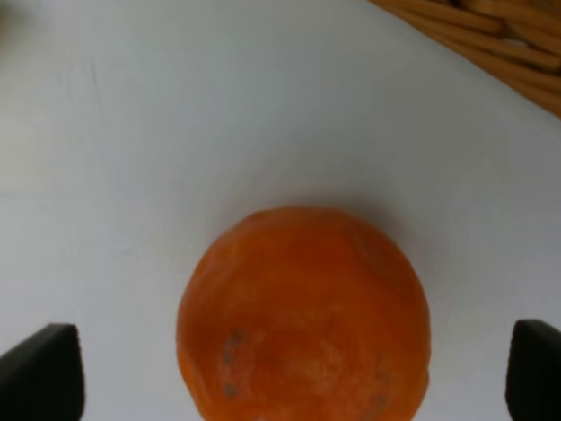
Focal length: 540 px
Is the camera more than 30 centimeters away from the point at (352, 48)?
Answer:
nope
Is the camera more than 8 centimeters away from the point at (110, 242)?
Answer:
yep
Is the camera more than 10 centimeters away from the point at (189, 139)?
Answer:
yep
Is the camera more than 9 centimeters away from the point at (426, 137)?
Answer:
yep
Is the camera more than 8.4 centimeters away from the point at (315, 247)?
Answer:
yep
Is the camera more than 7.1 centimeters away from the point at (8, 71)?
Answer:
yep
